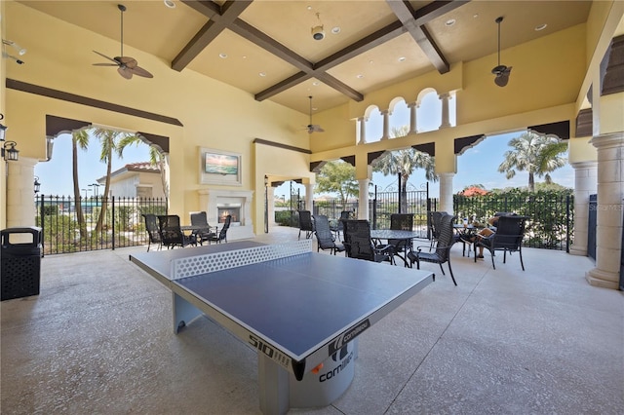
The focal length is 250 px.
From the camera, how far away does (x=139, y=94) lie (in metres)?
7.00

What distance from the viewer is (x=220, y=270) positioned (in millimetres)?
1933

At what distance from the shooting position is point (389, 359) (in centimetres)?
196

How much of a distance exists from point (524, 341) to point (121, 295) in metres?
4.53

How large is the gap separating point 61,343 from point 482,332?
3796 millimetres

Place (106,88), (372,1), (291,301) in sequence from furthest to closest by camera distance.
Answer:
(106,88) → (372,1) → (291,301)

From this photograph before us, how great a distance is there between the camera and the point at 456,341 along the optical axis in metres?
2.22

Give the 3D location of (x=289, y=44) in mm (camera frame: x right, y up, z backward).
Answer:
(-605, 4314, -6656)

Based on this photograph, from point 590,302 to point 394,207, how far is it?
7.24 metres

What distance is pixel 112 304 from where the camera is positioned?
9.99ft

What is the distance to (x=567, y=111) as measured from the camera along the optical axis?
232 inches

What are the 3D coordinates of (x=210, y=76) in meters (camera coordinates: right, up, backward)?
(-3.38, 4.35, -8.36)

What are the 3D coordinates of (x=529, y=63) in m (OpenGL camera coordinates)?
(5.50, 3.63, -6.36)

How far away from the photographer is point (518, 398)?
62.4 inches

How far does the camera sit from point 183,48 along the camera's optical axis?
22.4ft

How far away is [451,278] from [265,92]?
852cm

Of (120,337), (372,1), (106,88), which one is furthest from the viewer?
(106,88)

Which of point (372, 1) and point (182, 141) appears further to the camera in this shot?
point (182, 141)

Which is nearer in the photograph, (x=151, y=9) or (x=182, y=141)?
(x=151, y=9)

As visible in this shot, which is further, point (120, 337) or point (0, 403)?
point (120, 337)

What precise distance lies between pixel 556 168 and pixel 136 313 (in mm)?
19258

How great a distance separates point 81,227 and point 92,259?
127 inches

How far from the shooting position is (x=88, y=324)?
8.36 ft
